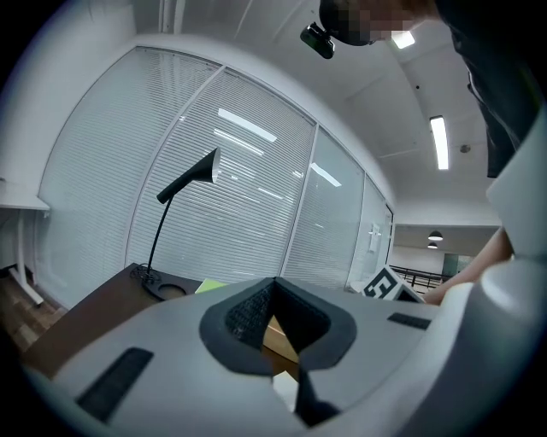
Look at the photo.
Looking at this photo, what's the depth of the point at (331, 201), in centimetres?
123.4 cm.

is the point at (305, 276) further away than 200 cm from cam
No.

When you look at this picture and think about how far things are from the camera, which would you say is nearer, the point at (361, 116) or the point at (287, 259)?
The point at (287, 259).

Guess how far the point at (226, 156) is from the lens. Use centimetres.
77.3 cm.

Report the depth value at the point at (364, 211). Use centimetres.
160.7 cm.

How far does the point at (305, 276) sit from the point at (287, 259), in centimetres?
28.5 cm.

